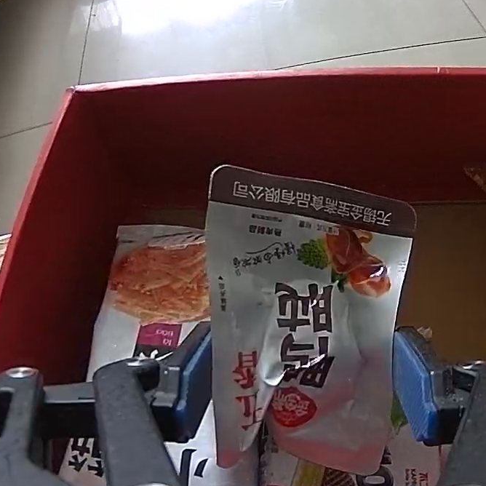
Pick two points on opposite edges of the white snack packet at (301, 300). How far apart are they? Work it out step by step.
Physical size ≈ 7.5 cm
Edges: (284, 450), (315, 182)
Apparent size = √((315 − 284)² + (450 − 182)²) = 270 px
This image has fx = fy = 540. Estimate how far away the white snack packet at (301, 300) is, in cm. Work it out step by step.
Depth = focal length × physical size / apparent size = 540 × 7.5 / 270 = 15.0 cm
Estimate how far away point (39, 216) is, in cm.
16.3
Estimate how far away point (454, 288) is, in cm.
20.3
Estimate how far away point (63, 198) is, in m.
0.177
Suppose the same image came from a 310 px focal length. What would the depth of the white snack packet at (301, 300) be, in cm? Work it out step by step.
Depth = focal length × physical size / apparent size = 310 × 7.5 / 270 = 8.6 cm
